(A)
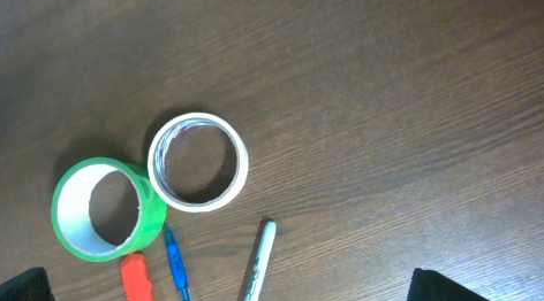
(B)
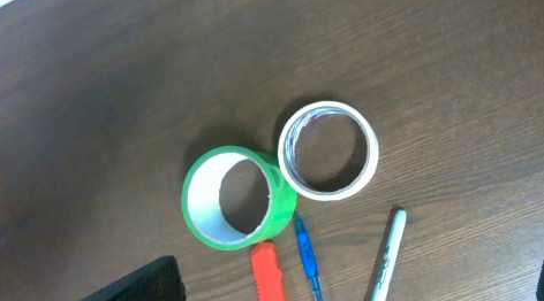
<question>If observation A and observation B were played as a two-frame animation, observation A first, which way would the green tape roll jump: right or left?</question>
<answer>Right</answer>
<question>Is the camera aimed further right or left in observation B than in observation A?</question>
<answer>Left</answer>
